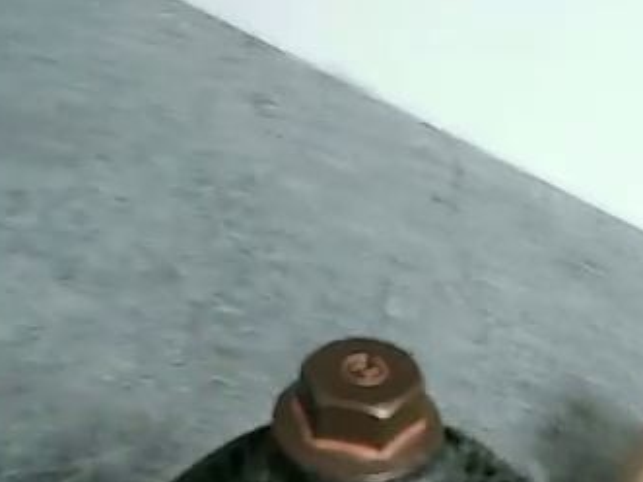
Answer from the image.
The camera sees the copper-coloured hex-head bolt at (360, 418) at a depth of 4 in.
